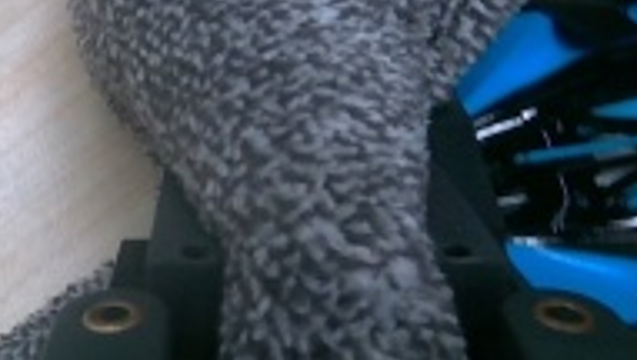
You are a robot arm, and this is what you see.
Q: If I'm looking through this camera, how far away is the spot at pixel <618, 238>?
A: 10.4 cm
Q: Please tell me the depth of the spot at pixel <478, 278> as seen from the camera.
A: 7.8 cm
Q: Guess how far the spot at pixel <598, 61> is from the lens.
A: 11.2 cm
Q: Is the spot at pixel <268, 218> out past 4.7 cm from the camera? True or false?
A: true
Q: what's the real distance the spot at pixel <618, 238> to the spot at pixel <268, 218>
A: 5.5 cm
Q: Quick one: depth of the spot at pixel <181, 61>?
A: 8.0 cm
